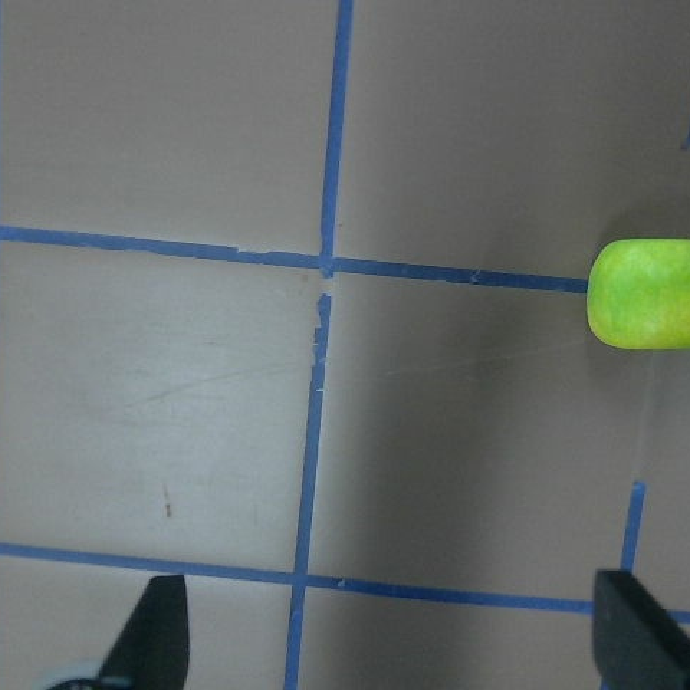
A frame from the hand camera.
Operator: distance camera the lime green apple
Robot: 39.7 cm
Operator: Sideways move to line up with the lime green apple, please.
Robot: Right by 17.8 cm
Operator: In the tool frame, what's the up-or-down component of the offset to the lime green apple from the tool axis?
Robot: Up by 6.4 cm
